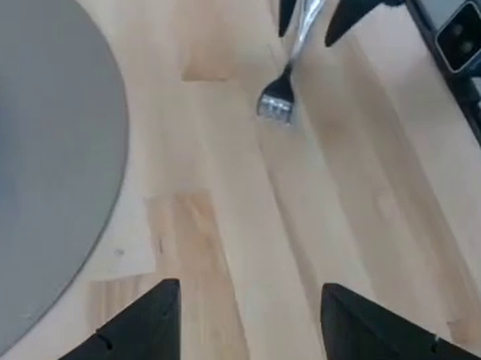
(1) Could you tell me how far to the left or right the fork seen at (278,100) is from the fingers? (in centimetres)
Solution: About 3.0 centimetres right.
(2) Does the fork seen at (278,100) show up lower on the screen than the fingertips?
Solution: No.
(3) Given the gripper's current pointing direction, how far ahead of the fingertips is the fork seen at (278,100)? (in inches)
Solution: 8.2 inches along the approach axis.
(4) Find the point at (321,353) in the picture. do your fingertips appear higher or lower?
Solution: In the picture, the fingertips appear higher than the point at (321,353).
